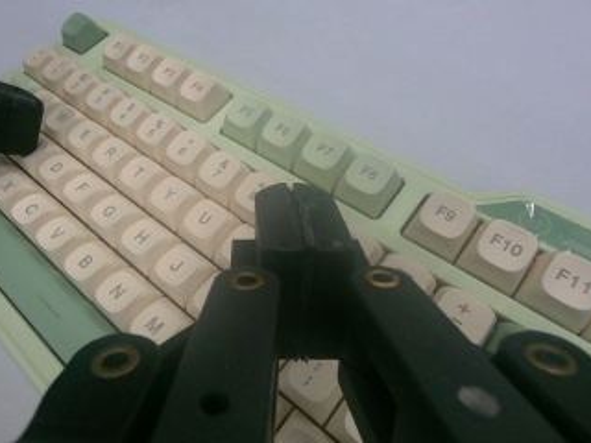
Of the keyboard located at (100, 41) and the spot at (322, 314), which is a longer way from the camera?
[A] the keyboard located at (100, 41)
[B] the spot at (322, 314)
[A] the keyboard located at (100, 41)
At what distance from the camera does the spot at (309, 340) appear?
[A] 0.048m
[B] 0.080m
[B] 0.080m
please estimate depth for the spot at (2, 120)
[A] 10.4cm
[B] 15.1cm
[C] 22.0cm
[B] 15.1cm
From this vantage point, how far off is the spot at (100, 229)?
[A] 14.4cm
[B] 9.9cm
[A] 14.4cm
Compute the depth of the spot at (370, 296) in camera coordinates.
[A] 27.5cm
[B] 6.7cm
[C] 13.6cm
[B] 6.7cm
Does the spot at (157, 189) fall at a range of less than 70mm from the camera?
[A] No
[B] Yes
[A] No
